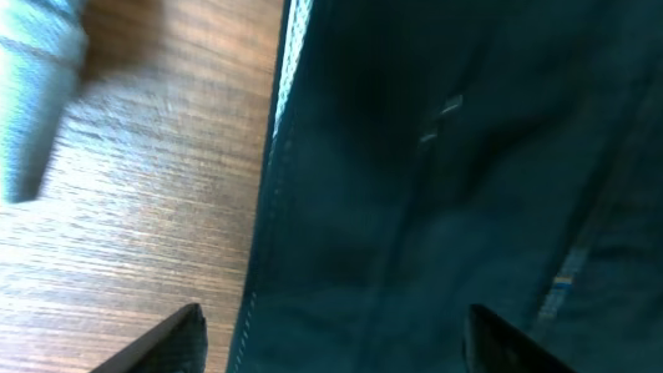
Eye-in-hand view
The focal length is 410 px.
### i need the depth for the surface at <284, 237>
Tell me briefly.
Maybe 12.6 cm.

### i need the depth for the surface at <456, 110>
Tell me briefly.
Maybe 11.0 cm.

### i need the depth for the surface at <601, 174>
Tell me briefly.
Maybe 12.8 cm.

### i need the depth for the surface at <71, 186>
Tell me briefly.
Maybe 11.0 cm.

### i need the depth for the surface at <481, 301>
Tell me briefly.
Maybe 15.2 cm.

